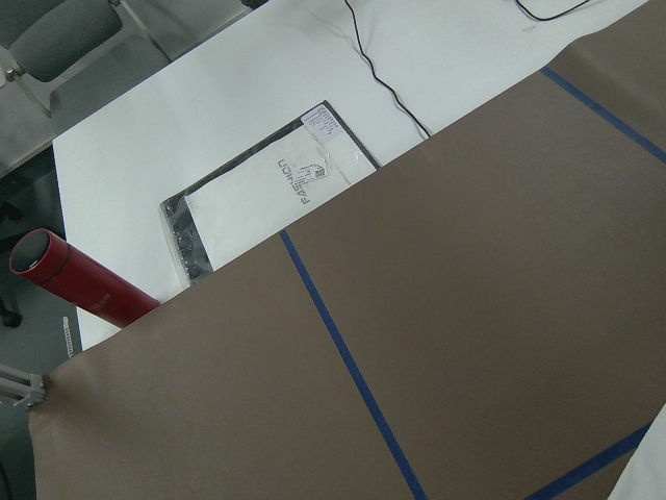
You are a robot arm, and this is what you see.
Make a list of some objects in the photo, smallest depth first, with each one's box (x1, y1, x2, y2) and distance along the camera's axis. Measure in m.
brown paper sheet: [289, 74, 666, 500]; 0.507 m
brown paper sheet: [29, 238, 410, 500]; 0.550 m
red thermos bottle: [9, 229, 159, 327]; 0.573 m
brown paper sheet: [548, 0, 666, 150]; 0.590 m
clear plastic package: [160, 101, 379, 284]; 0.824 m
gray office chair: [0, 0, 170, 133]; 1.774 m

